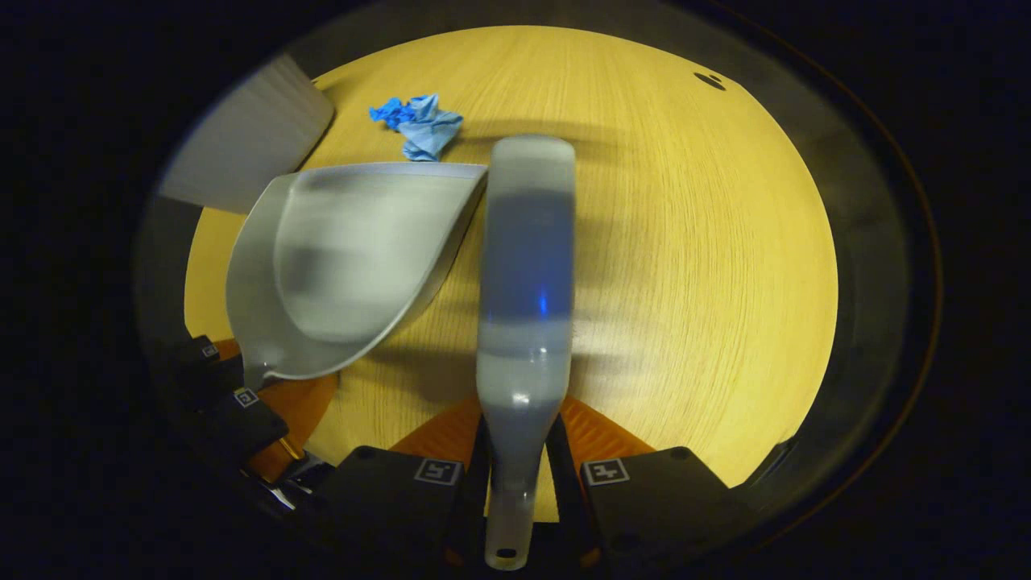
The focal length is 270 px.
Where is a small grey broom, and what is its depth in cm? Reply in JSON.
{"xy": [527, 273], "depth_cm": 8.0}
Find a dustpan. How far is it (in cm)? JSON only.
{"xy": [346, 266], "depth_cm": 17.6}
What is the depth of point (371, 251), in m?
0.173
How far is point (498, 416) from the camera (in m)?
0.087
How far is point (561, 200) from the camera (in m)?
0.078
